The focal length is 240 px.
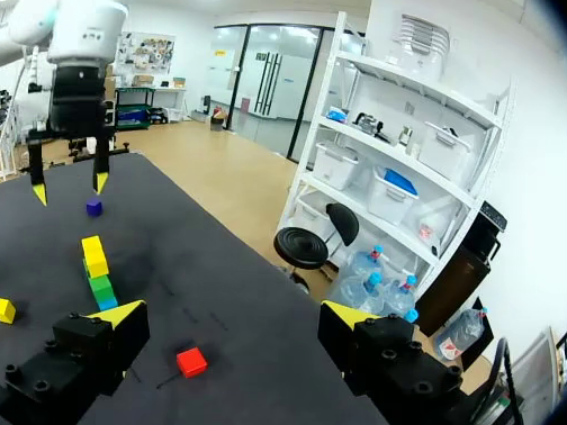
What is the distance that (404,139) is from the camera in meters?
1.24

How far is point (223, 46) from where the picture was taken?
3706mm

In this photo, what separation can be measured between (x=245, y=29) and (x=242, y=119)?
1763mm

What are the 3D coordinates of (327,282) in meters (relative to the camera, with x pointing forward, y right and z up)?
(1.601, 0.321, -0.484)

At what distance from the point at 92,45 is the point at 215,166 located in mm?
2654

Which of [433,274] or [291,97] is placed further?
[291,97]

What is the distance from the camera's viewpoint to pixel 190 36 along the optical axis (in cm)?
347.4

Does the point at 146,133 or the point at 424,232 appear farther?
the point at 146,133

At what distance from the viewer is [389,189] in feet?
4.07

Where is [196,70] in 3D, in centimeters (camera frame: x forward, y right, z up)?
(398.4, -163.6, 294.1)

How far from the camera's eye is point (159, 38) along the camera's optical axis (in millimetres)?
3088

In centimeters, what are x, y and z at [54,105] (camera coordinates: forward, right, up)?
(14.6, -23.9, 12.5)

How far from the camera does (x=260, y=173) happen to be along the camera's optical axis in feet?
9.49

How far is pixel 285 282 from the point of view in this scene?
469 mm

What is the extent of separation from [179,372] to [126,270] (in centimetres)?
21.8

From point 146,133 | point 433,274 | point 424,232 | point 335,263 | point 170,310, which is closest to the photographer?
point 170,310

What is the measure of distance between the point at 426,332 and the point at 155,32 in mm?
5574

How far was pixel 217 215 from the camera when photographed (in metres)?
1.91

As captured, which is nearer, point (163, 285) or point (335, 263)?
point (163, 285)

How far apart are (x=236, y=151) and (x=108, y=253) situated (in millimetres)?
3170

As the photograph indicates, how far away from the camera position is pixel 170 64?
3.55 m

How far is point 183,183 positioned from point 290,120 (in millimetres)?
1950

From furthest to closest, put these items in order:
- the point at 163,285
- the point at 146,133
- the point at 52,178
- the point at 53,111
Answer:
the point at 146,133
the point at 52,178
the point at 163,285
the point at 53,111
